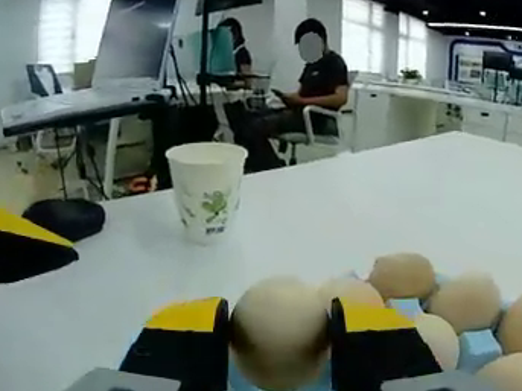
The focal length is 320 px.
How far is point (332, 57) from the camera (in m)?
2.143
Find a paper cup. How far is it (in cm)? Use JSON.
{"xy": [207, 169], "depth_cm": 25.3}
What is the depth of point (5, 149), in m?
2.923
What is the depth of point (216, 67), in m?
1.615
